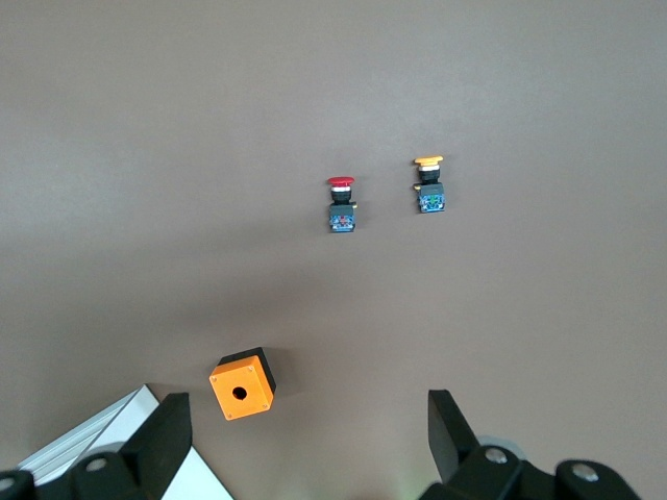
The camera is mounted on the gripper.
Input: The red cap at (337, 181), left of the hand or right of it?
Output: right
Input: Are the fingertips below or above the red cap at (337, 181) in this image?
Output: below
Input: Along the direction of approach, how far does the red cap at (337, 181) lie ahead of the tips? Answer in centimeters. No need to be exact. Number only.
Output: 43
